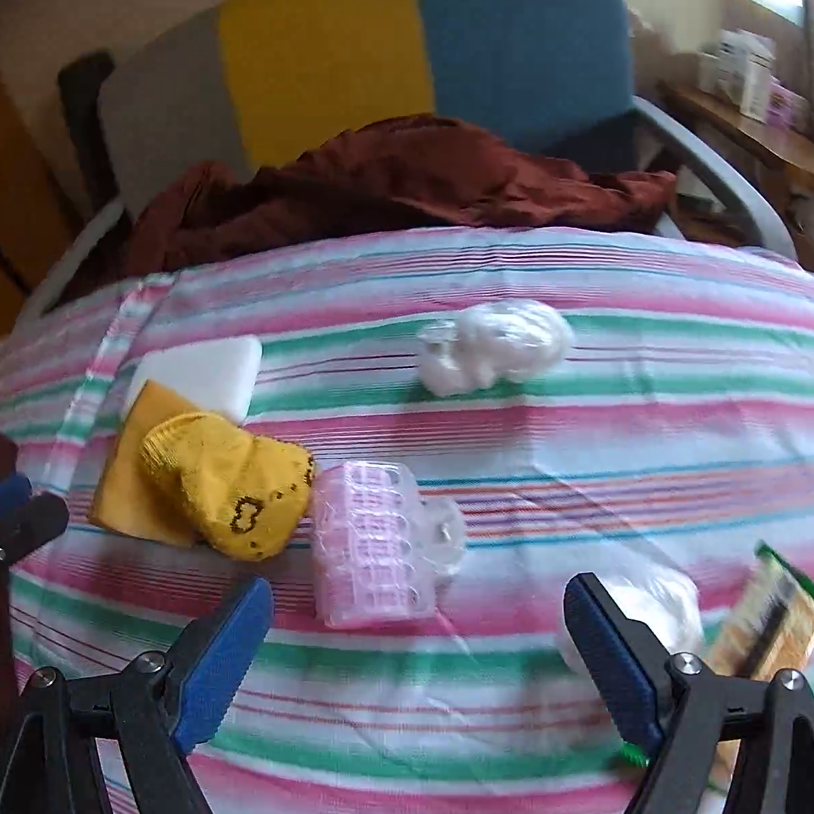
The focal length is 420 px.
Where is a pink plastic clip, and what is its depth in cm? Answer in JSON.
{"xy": [371, 548], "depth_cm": 15.4}
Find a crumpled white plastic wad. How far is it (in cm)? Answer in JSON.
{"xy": [494, 349], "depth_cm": 18.7}
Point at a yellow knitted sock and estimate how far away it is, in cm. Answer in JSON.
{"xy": [229, 489], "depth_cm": 14.7}
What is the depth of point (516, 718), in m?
0.141
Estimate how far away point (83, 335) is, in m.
0.323
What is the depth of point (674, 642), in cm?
11.5
